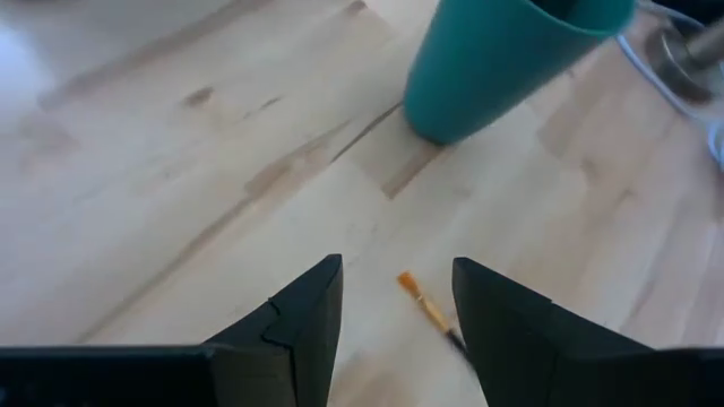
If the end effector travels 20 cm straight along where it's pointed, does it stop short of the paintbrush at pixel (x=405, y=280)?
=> No.
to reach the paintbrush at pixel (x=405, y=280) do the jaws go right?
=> Yes.
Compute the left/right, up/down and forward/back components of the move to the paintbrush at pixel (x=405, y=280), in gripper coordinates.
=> Right by 1.4 cm, down by 6.1 cm and forward by 9.5 cm.
